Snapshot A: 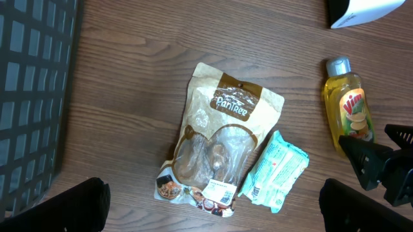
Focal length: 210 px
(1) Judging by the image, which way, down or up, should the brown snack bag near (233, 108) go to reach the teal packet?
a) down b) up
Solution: a) down
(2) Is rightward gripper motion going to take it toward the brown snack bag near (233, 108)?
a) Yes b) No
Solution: a) Yes
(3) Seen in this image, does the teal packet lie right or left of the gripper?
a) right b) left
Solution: a) right
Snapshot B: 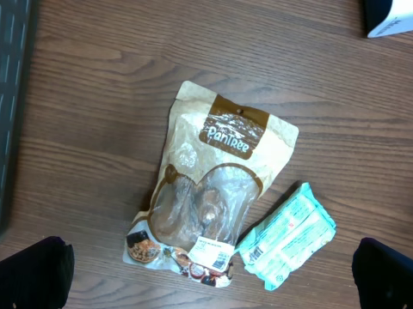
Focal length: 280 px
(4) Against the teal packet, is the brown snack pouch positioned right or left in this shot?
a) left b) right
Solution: a) left
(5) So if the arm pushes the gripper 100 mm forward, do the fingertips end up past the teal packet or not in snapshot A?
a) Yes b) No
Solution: b) No
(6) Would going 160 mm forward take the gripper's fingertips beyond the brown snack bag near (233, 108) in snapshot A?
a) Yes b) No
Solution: b) No
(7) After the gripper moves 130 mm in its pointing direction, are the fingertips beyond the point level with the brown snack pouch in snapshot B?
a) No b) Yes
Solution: a) No
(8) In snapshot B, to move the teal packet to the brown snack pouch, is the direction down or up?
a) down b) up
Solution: b) up
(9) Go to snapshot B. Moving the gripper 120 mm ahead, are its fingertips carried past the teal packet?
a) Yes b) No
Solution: b) No
